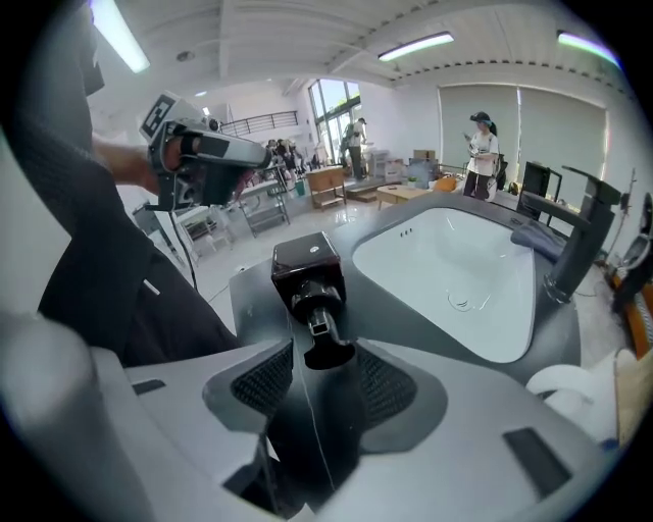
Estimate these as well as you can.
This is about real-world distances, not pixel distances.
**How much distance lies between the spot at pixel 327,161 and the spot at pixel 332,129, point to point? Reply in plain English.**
The distance of the spot at pixel 327,161 from the spot at pixel 332,129 is about 1.09m.

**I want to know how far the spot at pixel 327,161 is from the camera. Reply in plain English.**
The spot at pixel 327,161 appears at a camera distance of 4.45m.

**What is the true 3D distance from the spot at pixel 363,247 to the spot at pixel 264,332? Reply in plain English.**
Straight-line distance, the spot at pixel 363,247 to the spot at pixel 264,332: 0.22m.

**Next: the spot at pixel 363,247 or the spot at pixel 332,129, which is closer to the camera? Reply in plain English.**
Between the spot at pixel 332,129 and the spot at pixel 363,247, the nearer to the camera turns out to be the spot at pixel 363,247.

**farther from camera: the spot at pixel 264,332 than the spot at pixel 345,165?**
no

